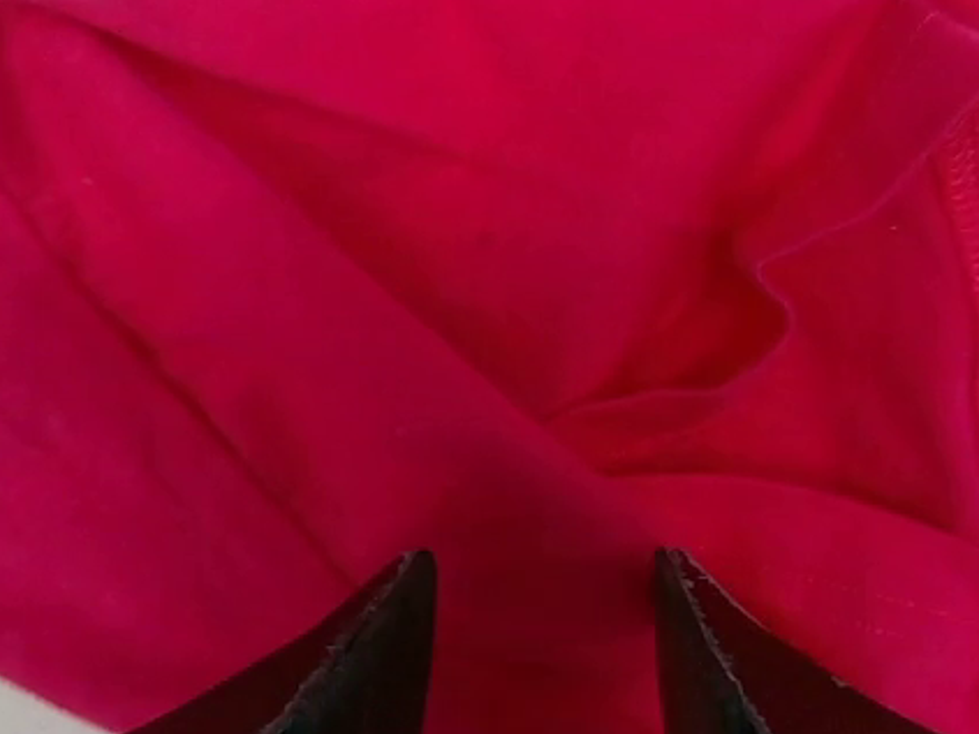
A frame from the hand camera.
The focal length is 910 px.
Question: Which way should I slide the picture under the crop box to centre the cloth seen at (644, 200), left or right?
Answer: Left.

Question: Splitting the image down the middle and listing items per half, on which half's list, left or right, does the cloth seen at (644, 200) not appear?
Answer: Left.

